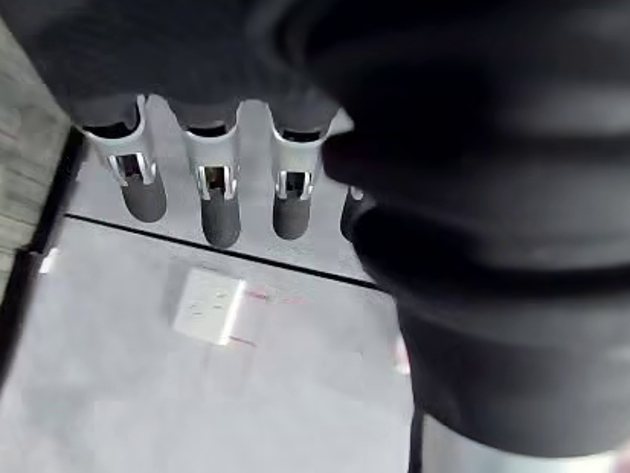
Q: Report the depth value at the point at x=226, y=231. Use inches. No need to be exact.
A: The camera is 8 in from the point at x=226, y=231.
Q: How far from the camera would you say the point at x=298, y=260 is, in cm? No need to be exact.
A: Around 53 cm.
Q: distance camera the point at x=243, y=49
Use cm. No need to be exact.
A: Close to 7 cm.
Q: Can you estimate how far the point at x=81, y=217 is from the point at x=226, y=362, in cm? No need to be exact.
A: My estimate is 35 cm.
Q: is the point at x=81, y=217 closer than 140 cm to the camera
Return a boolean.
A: True
